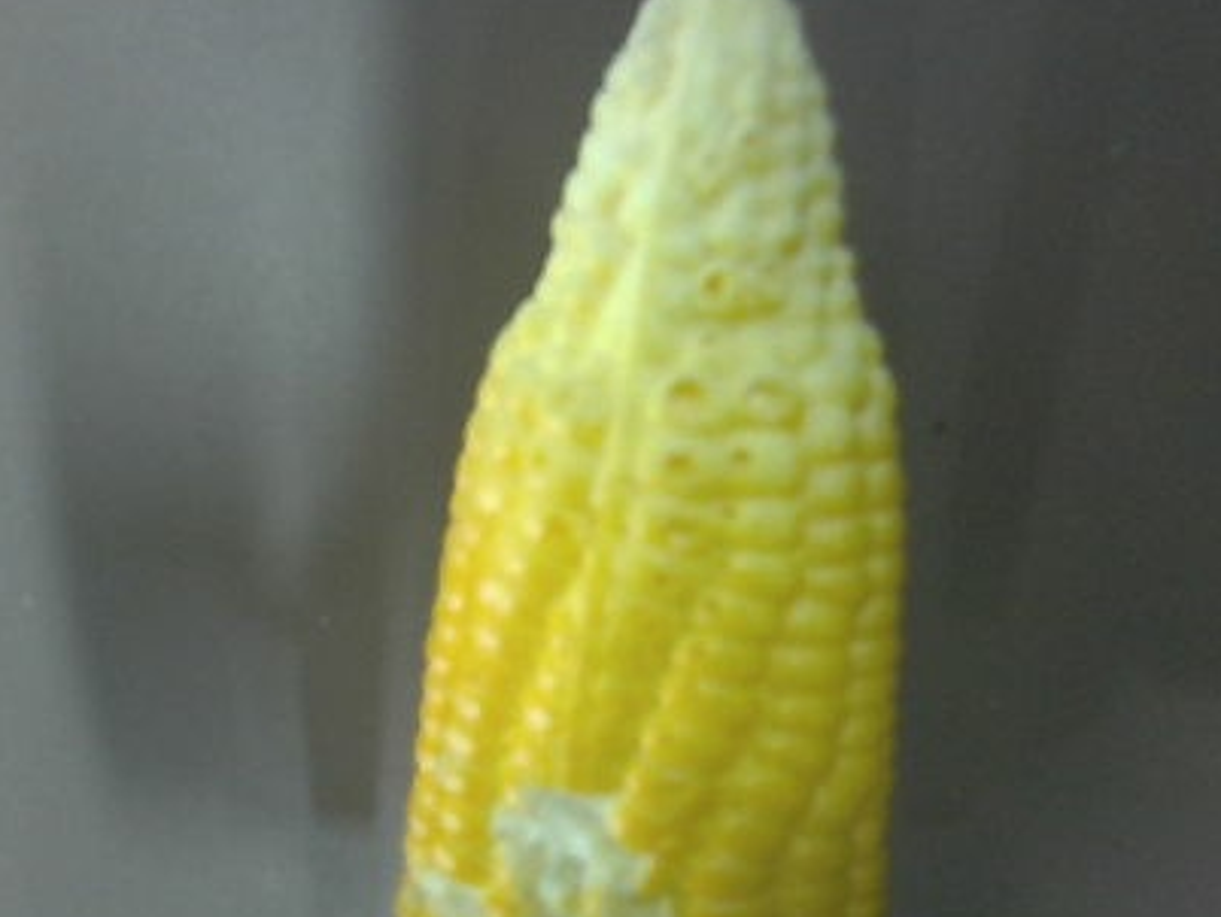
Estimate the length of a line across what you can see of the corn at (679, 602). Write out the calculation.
Physical size ≈ 3.9 cm
Edge pixels: (441, 583), (898, 620)
Apparent size = √((898 - 441)² + (620 - 583)²) = 458 px
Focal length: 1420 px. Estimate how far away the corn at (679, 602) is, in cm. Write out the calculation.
Distance = focal length · physical size / apparent size = 1420 · 3.9 / 458 = 12.1 cm
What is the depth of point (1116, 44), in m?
0.133
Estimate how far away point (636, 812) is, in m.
0.115
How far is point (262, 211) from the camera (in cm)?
14.3
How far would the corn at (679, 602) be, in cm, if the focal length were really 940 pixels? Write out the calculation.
Distance = focal length · physical size / apparent size = 940 · 3.9 / 458 = 8.0 cm
